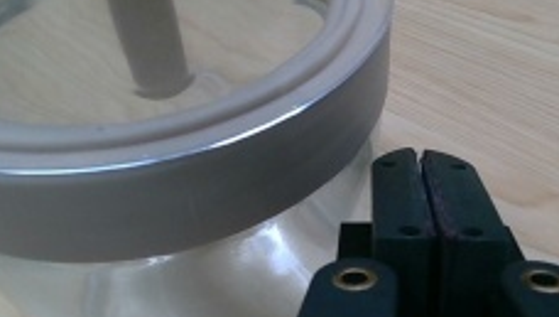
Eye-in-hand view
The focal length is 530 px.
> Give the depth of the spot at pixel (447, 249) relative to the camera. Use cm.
Approximately 7.5cm
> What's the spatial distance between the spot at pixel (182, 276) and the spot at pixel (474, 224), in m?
Approximately 0.091m
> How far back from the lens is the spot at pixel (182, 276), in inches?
Approximately 5.8in
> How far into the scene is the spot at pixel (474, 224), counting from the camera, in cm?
Approximately 7.7cm
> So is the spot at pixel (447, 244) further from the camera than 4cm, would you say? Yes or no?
Yes
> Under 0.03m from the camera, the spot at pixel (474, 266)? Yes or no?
No
